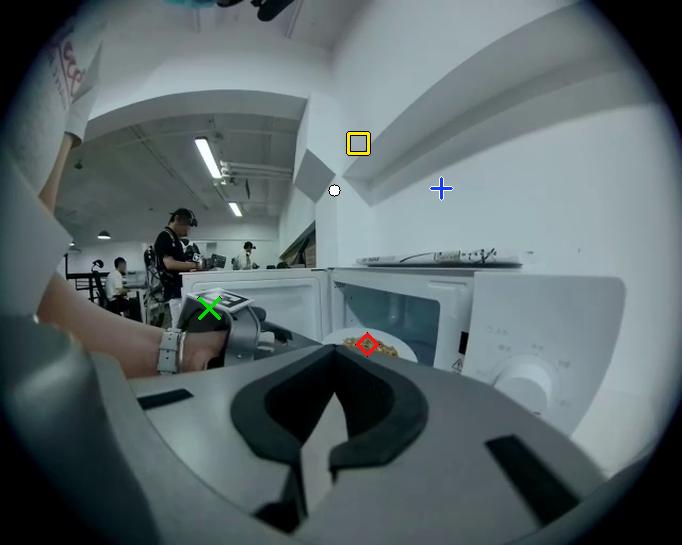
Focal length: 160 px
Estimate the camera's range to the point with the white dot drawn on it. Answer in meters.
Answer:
0.779m.
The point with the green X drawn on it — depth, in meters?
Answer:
0.147m.
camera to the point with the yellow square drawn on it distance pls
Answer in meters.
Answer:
0.593m.
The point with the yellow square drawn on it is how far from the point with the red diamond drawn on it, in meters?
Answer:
0.757m.
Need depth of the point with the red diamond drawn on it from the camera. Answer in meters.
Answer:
0.254m.
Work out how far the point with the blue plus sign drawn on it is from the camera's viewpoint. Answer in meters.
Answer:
0.447m.
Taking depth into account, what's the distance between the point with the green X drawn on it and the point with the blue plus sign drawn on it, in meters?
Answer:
0.645m.
